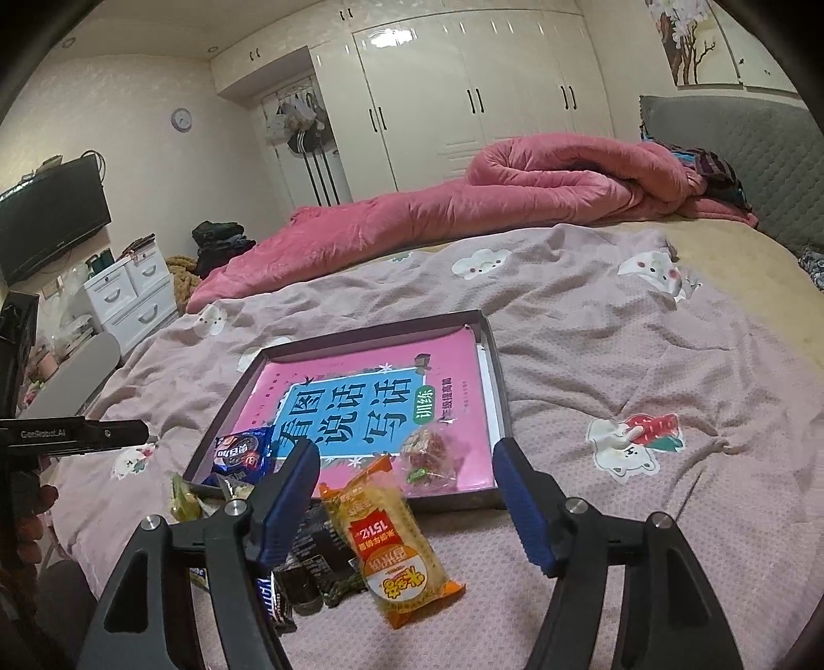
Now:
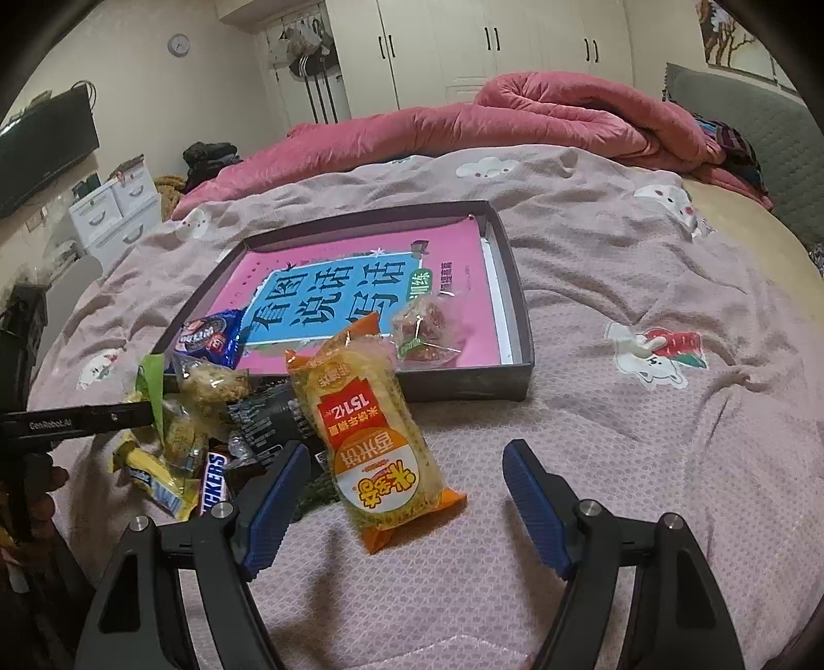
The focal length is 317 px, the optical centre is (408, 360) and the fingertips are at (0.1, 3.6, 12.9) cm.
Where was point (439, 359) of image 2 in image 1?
[440, 485]
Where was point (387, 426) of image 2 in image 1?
[401, 543]
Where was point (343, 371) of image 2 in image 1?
[366, 504]
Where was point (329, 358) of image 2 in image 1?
[355, 495]
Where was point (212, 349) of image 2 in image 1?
[248, 466]
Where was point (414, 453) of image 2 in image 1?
[423, 560]
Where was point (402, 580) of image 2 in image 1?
[419, 646]
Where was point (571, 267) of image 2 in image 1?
[557, 373]
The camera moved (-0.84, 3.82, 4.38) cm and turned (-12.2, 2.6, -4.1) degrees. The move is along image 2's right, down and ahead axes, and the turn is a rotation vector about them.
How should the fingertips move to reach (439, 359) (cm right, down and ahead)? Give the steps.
In image 1: (440, 485)
Lens distortion: too large to triangulate
Depth: about 16.9 cm
Right of the camera = (x - centre x) * depth / focal length = (439 - 408) * 16.9 / 317 = 1.7 cm
Down from the camera = (y - centre y) * depth / focal length = (359 - 360) * 16.9 / 317 = -0.1 cm
From the fingertips = (right, down, depth) - fingertips = (1.7, -0.1, 16.9) - (0.1, 3.6, 12.9) = (1.6, -3.7, 4.0) cm
If I closed now, would that point be between the fingertips? no
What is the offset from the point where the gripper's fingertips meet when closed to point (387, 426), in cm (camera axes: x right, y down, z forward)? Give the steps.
In image 1: (401, 543)
Lens distortion: too large to triangulate
Depth: about 12.6 cm
Right of the camera = (x - centre x) * depth / focal length = (387 - 408) * 12.6 / 317 = -0.8 cm
Down from the camera = (y - centre y) * depth / focal length = (426 - 360) * 12.6 / 317 = 2.6 cm
From the fingertips = (right, down, depth) - fingertips = (-0.8, 2.6, 12.6) - (0.1, 3.6, 12.9) = (-0.9, -1.0, -0.3) cm
If I closed now, would that point be between the fingertips? maybe
